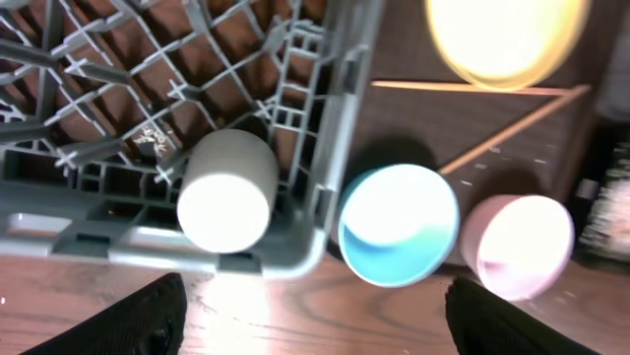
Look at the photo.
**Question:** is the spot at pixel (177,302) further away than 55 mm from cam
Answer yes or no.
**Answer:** Yes.

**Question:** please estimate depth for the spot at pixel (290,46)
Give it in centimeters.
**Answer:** Approximately 27 cm.

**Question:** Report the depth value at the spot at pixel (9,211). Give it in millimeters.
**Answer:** Approximately 205 mm.

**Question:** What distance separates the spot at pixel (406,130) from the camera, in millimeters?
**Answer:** Approximately 330 mm.

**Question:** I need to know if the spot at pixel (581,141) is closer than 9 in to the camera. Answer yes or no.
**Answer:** No.

